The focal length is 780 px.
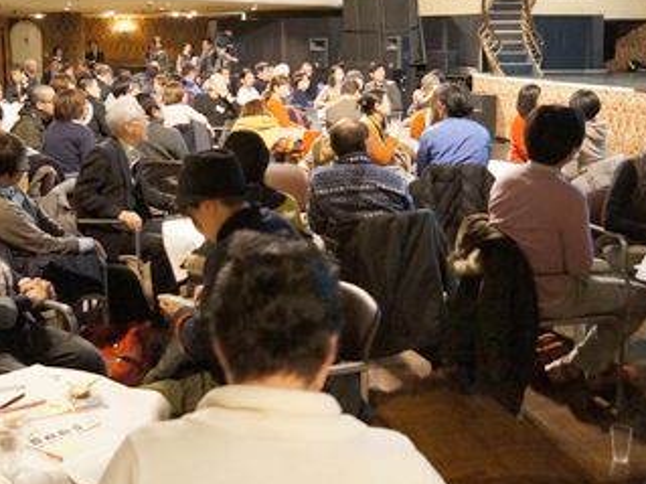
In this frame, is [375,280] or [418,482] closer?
[418,482]

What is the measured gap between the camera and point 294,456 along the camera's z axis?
97 cm

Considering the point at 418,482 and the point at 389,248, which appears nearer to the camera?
the point at 418,482

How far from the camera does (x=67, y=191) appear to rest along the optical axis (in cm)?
453

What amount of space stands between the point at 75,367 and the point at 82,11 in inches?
664

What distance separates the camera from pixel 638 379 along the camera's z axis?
3.67 meters

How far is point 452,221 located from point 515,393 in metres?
1.46

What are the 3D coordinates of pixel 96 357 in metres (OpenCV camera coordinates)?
(-0.82, 0.41, 2.85)

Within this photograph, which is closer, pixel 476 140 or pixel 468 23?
pixel 476 140

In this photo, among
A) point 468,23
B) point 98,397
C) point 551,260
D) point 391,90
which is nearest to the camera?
point 98,397

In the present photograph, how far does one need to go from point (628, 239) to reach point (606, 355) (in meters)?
0.57

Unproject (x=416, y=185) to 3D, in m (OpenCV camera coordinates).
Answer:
(0.53, -0.32, 4.40)

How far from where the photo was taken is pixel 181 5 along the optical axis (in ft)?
51.5

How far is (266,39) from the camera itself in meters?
18.9

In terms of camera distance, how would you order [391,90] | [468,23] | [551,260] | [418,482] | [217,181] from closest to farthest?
[418,482]
[217,181]
[551,260]
[391,90]
[468,23]

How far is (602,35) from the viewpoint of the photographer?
1588 centimetres

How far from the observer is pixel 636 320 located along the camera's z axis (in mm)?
3327

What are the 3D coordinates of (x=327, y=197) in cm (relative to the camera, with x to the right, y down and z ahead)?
(2, -20, 349)

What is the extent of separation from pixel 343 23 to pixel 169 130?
11968 mm

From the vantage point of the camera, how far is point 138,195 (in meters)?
4.59

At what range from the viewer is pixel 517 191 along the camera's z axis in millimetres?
3116

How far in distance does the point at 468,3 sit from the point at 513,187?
13602 millimetres

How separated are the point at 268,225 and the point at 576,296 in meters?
1.42
